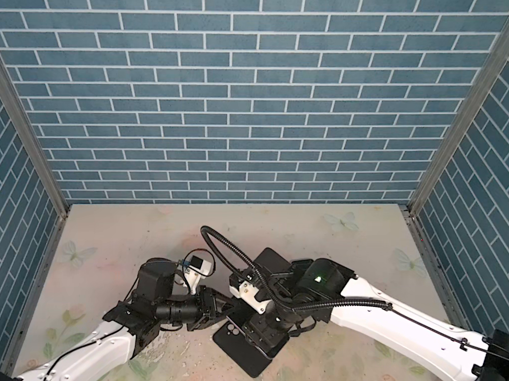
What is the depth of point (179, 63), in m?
0.91
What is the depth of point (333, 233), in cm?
116.6
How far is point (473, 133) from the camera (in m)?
1.00
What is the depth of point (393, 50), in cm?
88.1
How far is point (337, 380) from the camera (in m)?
0.88
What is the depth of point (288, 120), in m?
1.02
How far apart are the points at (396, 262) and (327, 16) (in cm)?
69.5
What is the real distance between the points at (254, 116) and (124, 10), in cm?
39.7
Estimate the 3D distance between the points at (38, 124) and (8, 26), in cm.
25.4
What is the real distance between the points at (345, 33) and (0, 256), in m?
0.99
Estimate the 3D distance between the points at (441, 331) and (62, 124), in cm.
101.9
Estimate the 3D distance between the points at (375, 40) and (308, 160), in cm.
36.1
